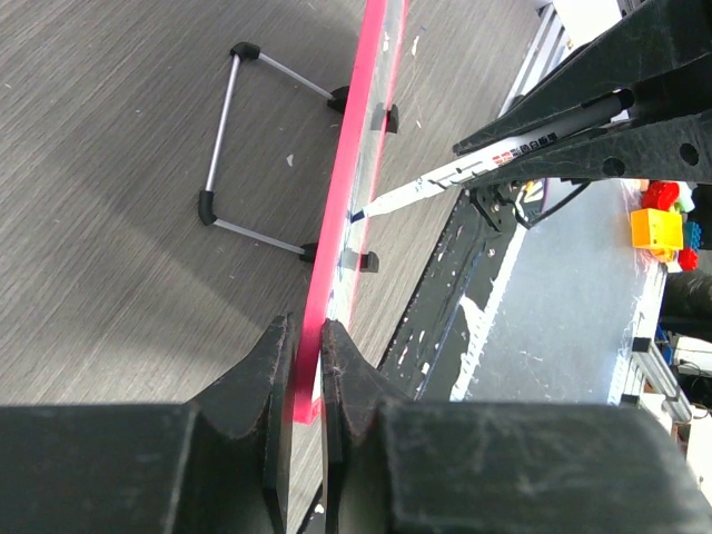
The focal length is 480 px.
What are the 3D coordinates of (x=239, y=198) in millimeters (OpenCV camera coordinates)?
(-93, -54, 376)

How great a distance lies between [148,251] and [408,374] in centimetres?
28.7

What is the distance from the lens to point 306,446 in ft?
1.32

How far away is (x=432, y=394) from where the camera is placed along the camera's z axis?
20.23 inches

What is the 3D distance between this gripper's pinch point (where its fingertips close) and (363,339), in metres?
0.31

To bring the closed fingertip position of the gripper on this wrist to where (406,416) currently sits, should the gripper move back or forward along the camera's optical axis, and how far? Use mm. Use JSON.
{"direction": "back", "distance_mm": 111}

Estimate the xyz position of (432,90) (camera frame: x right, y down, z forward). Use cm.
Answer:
(8.5, -19.9, 55.2)

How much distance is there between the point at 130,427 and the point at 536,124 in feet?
0.70

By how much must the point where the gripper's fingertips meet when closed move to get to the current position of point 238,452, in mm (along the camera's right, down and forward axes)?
(4, 1, -98)

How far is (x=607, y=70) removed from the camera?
0.18m

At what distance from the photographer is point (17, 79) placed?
0.906 feet

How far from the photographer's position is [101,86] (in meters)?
0.31

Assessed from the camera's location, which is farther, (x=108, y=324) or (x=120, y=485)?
(x=108, y=324)

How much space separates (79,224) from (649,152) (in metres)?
0.30

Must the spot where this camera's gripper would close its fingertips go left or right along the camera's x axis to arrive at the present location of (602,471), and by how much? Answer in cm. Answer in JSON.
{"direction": "right", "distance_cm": 3.2}

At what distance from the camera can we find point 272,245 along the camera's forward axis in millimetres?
394

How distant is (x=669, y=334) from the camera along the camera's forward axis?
3249 mm

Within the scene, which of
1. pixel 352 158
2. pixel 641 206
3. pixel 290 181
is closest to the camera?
pixel 352 158

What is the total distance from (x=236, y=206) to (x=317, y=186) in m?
0.09

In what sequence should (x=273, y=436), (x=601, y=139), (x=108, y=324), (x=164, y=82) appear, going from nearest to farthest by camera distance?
(x=273, y=436) < (x=601, y=139) < (x=108, y=324) < (x=164, y=82)

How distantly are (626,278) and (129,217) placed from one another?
33.53 inches

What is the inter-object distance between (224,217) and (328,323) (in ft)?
0.84

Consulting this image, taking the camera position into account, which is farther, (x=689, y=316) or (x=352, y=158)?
(x=689, y=316)

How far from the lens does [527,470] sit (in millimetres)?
32

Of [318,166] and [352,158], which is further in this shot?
[318,166]

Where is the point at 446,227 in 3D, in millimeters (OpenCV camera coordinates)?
(101, -45, 555)

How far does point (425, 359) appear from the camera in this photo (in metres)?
0.51
